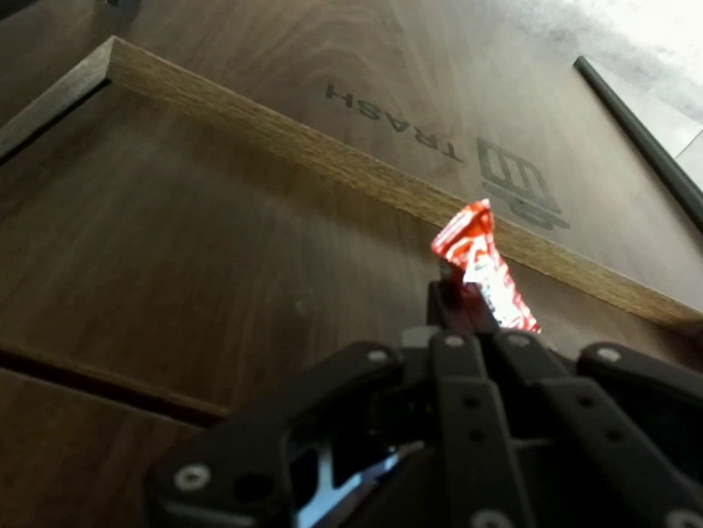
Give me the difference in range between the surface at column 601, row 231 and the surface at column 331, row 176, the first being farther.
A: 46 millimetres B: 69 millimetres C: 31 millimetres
B: 69 millimetres
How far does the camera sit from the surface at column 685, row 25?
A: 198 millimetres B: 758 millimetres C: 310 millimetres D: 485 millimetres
B: 758 millimetres
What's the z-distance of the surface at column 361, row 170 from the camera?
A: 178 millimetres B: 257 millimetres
B: 257 millimetres
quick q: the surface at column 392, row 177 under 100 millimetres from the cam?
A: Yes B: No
B: No
